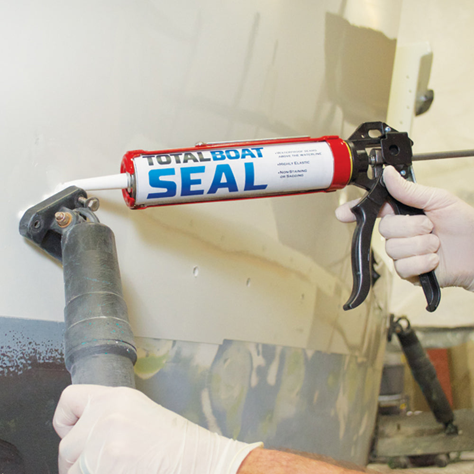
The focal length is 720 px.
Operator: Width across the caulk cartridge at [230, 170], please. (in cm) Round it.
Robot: 5 cm or so.
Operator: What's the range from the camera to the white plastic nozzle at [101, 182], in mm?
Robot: Somewhere near 653 mm.
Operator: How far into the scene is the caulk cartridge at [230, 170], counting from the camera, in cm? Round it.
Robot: I'd say 67 cm.
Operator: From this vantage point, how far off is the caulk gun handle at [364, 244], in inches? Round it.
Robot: It's about 29 in away.
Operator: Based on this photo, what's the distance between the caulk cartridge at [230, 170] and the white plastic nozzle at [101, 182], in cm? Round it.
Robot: My estimate is 12 cm.
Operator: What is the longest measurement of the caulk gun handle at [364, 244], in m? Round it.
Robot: Maybe 0.15 m.
